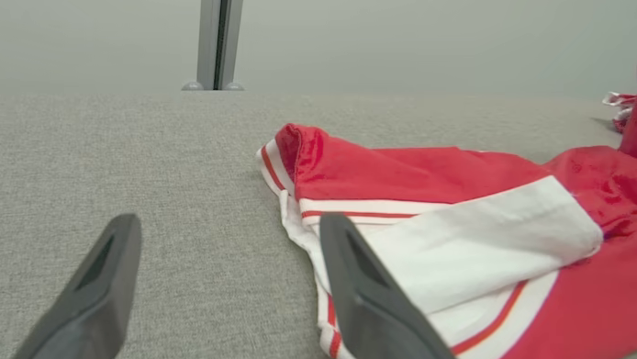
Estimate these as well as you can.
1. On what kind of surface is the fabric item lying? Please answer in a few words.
A flat, grey, textured surface
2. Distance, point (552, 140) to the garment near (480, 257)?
25.5 centimeters or so.
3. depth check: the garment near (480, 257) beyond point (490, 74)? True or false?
False
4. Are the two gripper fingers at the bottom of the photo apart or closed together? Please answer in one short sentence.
The two gripper fingers are apart.
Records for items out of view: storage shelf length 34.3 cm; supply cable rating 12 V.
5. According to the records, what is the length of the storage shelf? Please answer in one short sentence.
The storage shelf is recorded as 34.3 cm long.
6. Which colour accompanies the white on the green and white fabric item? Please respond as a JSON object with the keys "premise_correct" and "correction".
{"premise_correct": false, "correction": "The fabric item is red and white, not green and white."}
